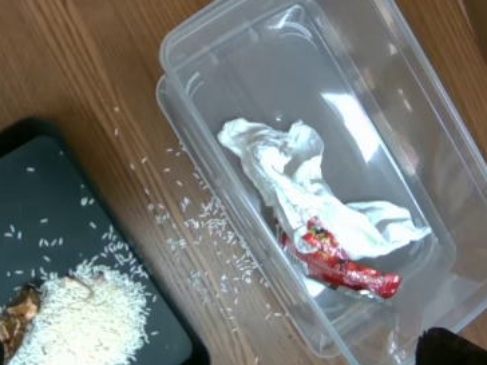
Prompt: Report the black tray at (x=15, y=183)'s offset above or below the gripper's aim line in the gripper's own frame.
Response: For the arm to point straight at the black tray at (x=15, y=183), its up/down shift in the tool frame is 8.9 cm down.

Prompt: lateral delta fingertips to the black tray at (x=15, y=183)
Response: The off-center distance of the black tray from the gripper centerline is 17.4 cm left.

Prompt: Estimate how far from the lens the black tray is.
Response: The depth of the black tray is 38.2 cm.

